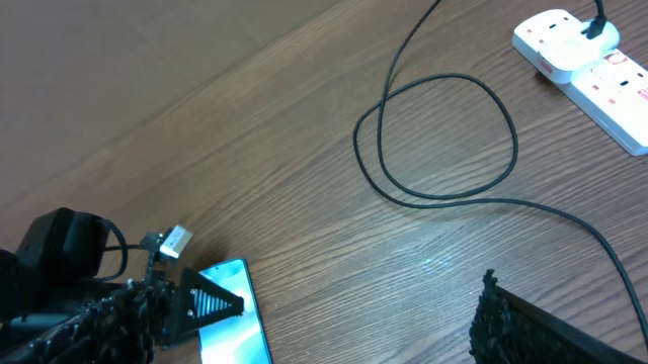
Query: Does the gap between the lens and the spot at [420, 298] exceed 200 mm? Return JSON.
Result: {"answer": true}
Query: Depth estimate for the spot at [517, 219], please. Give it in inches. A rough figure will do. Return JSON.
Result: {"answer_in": 14}
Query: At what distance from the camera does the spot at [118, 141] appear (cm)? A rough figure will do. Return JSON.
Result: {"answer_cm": 67}
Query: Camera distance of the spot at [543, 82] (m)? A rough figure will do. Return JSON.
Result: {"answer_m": 0.40}
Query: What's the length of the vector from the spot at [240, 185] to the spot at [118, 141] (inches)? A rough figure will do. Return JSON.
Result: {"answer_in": 13}
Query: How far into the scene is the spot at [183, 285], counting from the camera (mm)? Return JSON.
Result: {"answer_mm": 335}
